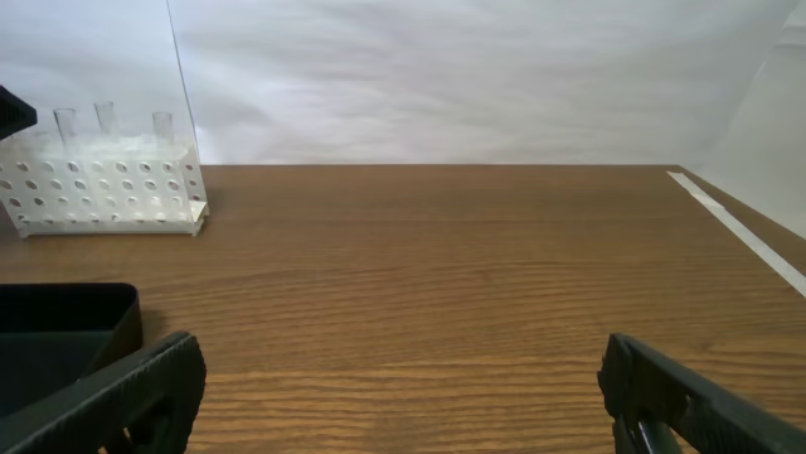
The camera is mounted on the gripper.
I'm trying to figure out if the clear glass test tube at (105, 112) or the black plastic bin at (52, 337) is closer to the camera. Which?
black plastic bin
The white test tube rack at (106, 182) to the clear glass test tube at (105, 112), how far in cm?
20.2
